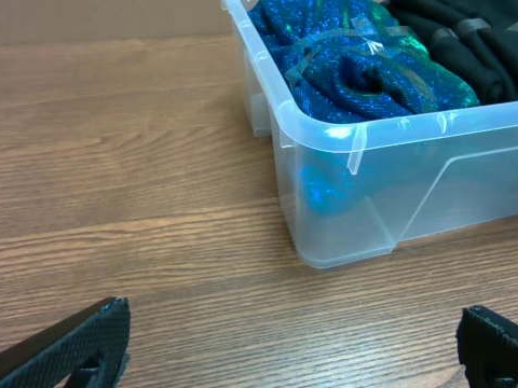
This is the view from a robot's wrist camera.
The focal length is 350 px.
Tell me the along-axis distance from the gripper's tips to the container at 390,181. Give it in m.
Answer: 0.108m
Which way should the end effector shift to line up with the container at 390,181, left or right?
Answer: right
